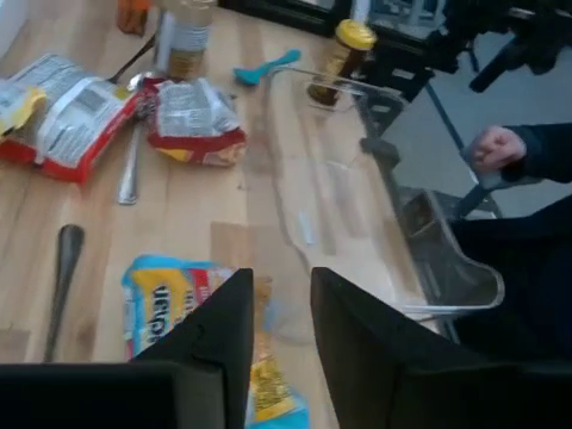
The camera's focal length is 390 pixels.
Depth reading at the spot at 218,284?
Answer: 0.27 metres
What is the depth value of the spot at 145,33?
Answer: 0.52 metres
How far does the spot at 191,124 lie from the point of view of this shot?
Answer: 0.36 metres
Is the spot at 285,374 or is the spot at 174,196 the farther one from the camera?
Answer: The spot at 174,196
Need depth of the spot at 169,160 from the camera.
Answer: 0.40 metres
